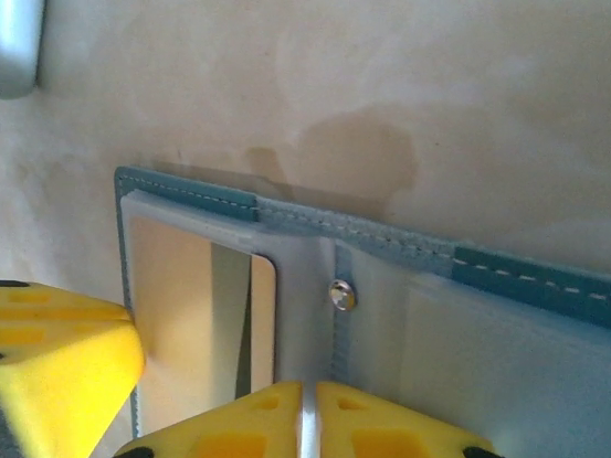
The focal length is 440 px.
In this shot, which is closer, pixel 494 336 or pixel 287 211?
pixel 494 336

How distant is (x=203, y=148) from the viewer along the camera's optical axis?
10.5cm

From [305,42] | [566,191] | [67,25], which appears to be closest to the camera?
[566,191]

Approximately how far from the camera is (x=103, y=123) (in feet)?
0.425

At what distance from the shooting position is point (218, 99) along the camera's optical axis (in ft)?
0.323

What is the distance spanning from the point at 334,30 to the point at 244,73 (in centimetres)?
2.3

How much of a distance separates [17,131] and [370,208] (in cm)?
15.5

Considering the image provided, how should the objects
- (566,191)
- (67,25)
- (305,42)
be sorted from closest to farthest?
(566,191), (305,42), (67,25)

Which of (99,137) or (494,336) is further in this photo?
(99,137)

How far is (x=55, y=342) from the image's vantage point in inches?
3.76

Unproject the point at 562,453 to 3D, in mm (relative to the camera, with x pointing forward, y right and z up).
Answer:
(62, 38, -33)

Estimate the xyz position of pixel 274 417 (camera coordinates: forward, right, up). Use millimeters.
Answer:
(72, -5, -32)

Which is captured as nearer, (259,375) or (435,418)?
(435,418)

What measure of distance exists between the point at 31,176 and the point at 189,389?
11.4cm

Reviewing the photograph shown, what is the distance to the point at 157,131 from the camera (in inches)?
4.50

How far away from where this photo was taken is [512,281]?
66 mm

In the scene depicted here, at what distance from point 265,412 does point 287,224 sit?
36 millimetres

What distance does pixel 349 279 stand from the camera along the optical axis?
0.273ft

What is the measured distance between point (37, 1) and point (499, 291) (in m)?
0.146

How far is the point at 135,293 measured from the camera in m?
0.124

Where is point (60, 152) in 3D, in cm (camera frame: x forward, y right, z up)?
(15.1, -8.5, 2.6)

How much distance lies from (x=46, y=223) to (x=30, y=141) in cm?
3.2

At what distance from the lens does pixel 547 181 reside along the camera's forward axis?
0.062 metres
